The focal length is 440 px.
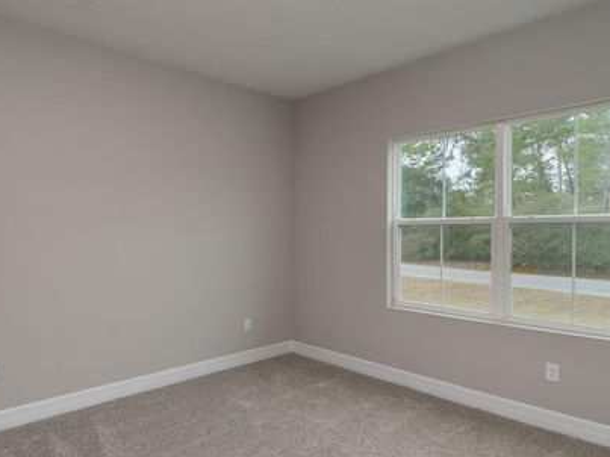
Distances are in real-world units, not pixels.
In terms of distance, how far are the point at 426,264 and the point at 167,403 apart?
230cm

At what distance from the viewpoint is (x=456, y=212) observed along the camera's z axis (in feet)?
12.0

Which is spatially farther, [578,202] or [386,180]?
[386,180]

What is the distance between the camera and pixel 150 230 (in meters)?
3.42

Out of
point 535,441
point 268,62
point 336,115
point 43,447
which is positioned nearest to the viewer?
point 43,447

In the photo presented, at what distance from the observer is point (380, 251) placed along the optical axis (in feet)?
13.0

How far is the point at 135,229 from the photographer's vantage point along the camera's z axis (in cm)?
332

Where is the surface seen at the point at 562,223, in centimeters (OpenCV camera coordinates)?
(165, -4, 314)

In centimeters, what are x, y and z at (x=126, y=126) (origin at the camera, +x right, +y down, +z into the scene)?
(-138, -79, 324)

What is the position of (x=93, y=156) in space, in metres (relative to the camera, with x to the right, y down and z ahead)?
(-1.54, -0.52, 3.03)

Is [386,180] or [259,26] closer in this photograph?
[259,26]

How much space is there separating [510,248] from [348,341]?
159 centimetres

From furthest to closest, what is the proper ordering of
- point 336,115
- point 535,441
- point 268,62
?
point 336,115 > point 268,62 > point 535,441

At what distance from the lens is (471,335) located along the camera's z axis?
343cm

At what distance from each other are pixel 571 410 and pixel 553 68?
216 centimetres

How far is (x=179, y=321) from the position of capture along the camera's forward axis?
3635 mm

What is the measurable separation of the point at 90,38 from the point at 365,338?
3277mm

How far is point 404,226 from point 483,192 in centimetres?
67

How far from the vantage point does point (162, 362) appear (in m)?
3.50

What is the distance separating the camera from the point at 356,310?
4110 mm

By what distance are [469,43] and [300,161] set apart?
6.09 ft

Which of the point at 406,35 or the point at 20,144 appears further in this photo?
the point at 406,35

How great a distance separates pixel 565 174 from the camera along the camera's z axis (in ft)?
10.4
